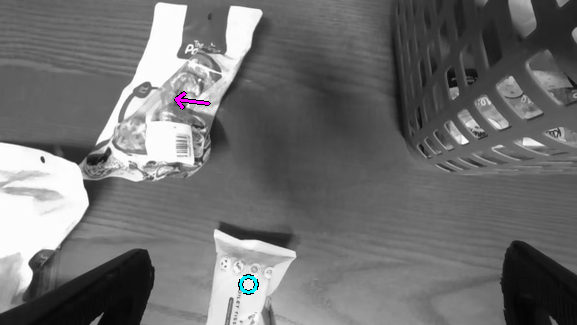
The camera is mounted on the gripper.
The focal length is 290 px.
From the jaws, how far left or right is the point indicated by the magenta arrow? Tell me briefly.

Maybe 4.7 inches to the left.

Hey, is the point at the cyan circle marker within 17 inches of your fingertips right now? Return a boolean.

true

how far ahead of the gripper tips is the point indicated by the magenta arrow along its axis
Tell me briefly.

About 9.1 inches, forward only.

